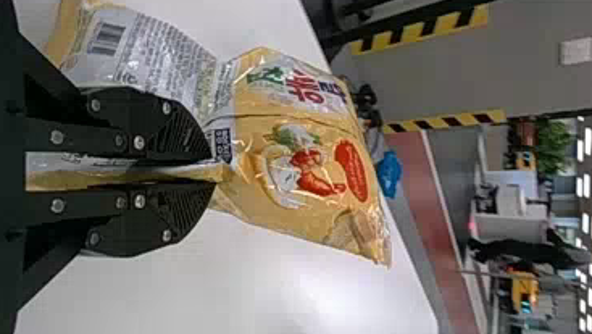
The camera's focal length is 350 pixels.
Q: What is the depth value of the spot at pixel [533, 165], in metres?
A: 8.579 metres
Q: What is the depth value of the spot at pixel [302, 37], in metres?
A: 0.497 metres
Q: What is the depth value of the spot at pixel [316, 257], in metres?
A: 0.509 metres
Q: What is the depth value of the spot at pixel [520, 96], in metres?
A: 1.924 metres
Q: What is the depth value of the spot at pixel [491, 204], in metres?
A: 5.895 metres
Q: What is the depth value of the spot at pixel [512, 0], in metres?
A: 1.707 metres
